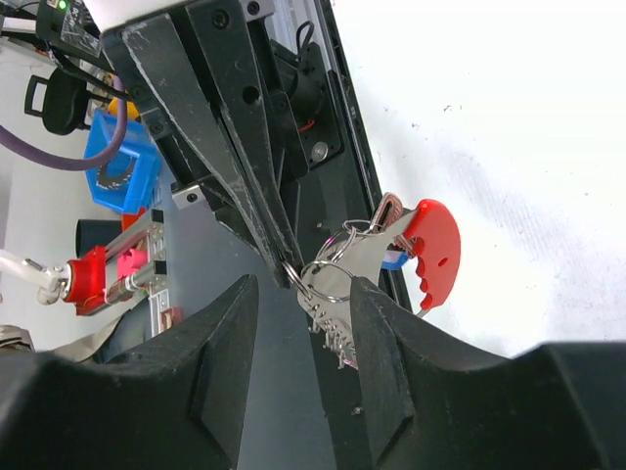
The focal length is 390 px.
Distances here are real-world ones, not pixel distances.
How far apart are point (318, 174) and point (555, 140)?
0.975 ft

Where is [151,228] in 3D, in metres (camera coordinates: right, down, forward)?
(-0.361, -0.011, 0.869)

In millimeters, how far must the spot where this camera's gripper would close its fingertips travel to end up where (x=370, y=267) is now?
34

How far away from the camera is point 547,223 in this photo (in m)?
0.36

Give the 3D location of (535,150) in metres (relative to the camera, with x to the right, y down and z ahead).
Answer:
(0.219, -0.081, 0.373)

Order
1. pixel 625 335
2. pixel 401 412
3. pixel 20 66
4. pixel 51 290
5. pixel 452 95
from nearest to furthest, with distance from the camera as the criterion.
1. pixel 401 412
2. pixel 625 335
3. pixel 452 95
4. pixel 51 290
5. pixel 20 66

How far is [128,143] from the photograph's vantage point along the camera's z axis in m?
0.85

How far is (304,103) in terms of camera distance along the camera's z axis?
54.1 cm

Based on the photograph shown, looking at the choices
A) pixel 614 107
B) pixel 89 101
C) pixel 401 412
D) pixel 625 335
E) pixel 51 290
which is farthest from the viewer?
pixel 89 101

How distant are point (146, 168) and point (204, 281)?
12.84 inches

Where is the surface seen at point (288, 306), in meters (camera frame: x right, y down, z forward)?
(-0.034, 0.108, 0.568)

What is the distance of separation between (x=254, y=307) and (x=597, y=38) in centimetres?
41.0

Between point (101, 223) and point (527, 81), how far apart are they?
2.31 meters

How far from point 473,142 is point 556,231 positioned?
12.6 cm

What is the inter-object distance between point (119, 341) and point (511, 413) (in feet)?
3.76

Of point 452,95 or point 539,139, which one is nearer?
point 539,139

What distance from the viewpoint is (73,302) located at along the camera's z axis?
3.217 feet

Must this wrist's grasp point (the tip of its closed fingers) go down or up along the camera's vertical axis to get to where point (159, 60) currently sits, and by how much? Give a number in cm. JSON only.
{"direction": "up", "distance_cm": 9.0}

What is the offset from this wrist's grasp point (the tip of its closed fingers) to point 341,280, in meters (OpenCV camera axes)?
(0.016, 0.001, 0.009)

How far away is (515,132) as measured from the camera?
0.39m

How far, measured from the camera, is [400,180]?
471 mm

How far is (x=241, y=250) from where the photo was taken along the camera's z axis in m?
0.66

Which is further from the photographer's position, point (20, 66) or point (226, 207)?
point (20, 66)

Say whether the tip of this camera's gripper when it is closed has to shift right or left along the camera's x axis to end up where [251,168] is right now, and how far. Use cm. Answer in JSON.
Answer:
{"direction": "left", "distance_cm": 2.2}

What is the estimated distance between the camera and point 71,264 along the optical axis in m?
0.97

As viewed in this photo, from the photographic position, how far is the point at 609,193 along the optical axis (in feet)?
1.08
